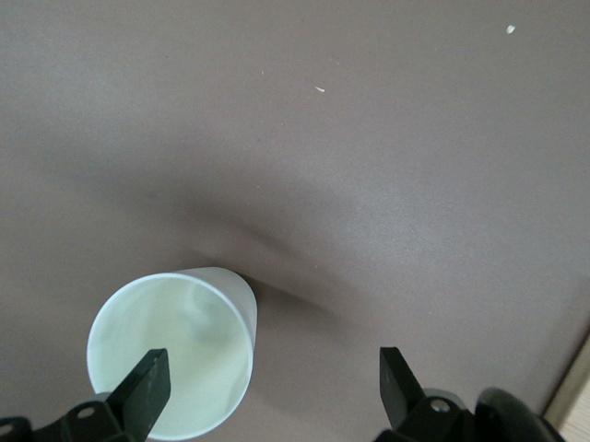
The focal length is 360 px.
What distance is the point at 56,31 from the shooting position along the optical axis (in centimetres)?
23.2

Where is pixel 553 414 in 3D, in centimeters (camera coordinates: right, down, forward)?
(15.9, 11.9, 21.9)

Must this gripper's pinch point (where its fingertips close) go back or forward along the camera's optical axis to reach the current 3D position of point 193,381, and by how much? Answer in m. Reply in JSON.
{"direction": "forward", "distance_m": 0.029}

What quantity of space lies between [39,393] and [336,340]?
0.675ft

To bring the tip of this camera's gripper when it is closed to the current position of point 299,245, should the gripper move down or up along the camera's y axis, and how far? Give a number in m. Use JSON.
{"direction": "up", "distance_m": 0.045}

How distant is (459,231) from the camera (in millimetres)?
225

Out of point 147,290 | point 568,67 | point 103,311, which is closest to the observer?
point 103,311

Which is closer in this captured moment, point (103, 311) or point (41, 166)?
point (103, 311)

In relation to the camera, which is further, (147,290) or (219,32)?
(219,32)

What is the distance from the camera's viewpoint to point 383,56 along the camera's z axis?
0.732ft

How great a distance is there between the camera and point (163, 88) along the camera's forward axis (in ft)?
0.756

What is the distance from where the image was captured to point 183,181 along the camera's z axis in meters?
0.232

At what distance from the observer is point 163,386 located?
0.467 ft

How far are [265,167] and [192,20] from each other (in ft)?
0.347

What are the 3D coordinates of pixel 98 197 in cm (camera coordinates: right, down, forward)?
(-13.2, -1.7, 23.5)

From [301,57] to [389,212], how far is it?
0.113 meters

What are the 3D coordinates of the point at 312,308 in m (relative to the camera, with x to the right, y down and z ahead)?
(0.010, 0.056, 0.231)

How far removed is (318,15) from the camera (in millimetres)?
224

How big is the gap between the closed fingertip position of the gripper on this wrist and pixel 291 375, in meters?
0.080

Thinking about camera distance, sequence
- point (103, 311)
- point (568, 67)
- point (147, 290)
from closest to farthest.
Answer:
point (103, 311)
point (147, 290)
point (568, 67)

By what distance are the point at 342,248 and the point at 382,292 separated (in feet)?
0.125

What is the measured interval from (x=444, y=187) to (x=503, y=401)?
14.4 centimetres

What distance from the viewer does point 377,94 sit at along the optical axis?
0.735ft

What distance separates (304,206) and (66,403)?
0.689ft

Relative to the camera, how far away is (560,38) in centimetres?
21.8

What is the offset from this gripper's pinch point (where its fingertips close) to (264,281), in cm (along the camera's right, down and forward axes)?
(-1.1, -2.2, 6.8)
